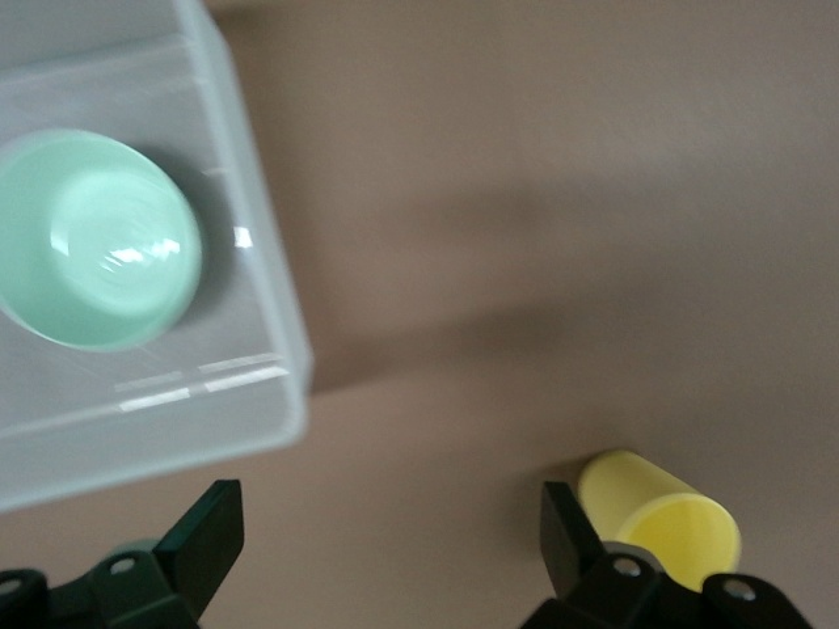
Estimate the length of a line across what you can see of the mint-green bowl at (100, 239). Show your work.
Physical size ≈ 12.5 cm
Opposite edges: (100, 135), (100, 350)
Size in the image = 350 - 135 = 215 px
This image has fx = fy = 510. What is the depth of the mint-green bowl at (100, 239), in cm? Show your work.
Depth = focal length × physical size / size in the image = 510 × 12.5 / 215 = 29.7 cm
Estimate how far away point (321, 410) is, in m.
0.353
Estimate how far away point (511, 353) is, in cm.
35.4
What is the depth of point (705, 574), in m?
0.310
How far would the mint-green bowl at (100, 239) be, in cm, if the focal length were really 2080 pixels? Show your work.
Depth = focal length × physical size / size in the image = 2080 × 12.5 / 215 = 120.9 cm
